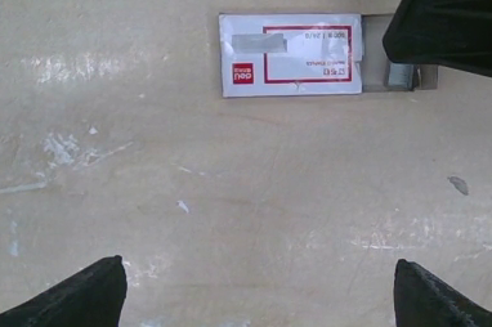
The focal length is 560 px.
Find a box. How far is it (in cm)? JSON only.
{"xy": [290, 53], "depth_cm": 26.6}
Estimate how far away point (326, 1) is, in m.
0.28
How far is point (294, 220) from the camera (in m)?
0.29
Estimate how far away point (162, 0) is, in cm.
26.8
